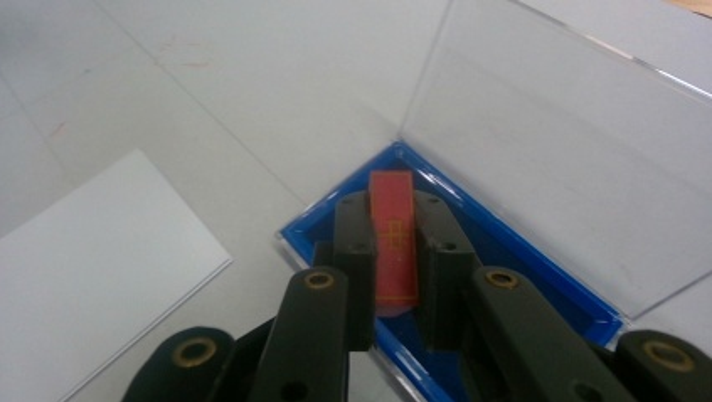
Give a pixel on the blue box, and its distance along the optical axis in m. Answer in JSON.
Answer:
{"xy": [510, 253], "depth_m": 0.168}

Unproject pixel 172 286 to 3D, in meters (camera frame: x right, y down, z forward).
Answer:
(-0.094, 0.044, 0.185)

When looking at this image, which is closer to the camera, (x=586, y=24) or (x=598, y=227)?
(x=598, y=227)

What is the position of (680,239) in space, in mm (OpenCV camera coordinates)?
(162, 19, 182)

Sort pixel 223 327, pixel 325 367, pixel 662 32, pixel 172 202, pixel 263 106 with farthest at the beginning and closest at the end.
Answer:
pixel 662 32 → pixel 263 106 → pixel 172 202 → pixel 223 327 → pixel 325 367

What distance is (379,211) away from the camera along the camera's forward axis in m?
0.093

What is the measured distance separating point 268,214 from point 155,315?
7.4cm

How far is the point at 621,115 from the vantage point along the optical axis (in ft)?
0.734

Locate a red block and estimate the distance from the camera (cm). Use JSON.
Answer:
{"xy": [394, 234], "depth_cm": 9.1}

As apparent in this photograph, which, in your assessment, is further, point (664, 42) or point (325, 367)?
point (664, 42)

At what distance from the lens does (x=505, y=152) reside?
8.46 inches

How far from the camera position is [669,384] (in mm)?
49

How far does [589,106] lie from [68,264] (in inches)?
12.53

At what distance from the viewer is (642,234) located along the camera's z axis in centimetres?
18.5

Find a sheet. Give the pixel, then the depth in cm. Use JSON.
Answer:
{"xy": [100, 269], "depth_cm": 19.2}

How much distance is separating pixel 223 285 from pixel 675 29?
35.8cm

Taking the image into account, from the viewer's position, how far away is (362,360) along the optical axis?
0.534 ft

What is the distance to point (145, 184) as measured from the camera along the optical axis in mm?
218

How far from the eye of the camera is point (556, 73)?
24.5 cm
